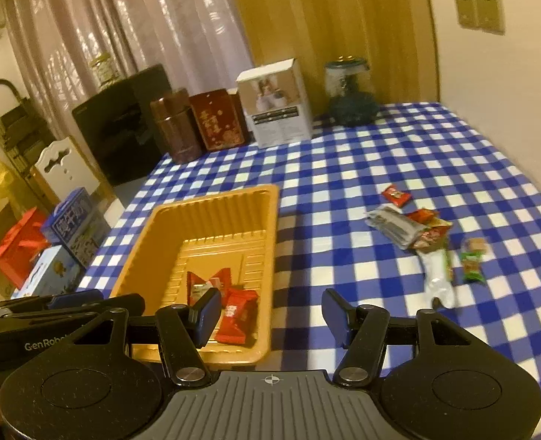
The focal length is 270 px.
How far is the tray at column 160, row 226 from me, looking through this camera? (in cm) Use a full sentence.
The tray at column 160, row 226 sits 43.1cm from the camera.
For this image, determine the depth of pixel column 415, row 252. (in cm) Use a full sentence.
Seen from the camera, pixel column 415, row 252 lies at a depth of 31.9cm.
Seen from the camera, which is farther off, pixel column 139, row 47 or pixel column 113, row 290? Use a full sentence.
Ranking pixel column 139, row 47 and pixel column 113, row 290 by depth, the farther comes out as pixel column 139, row 47.
Can you tell if pixel column 431, row 59 is more than 100cm away from the camera?
no
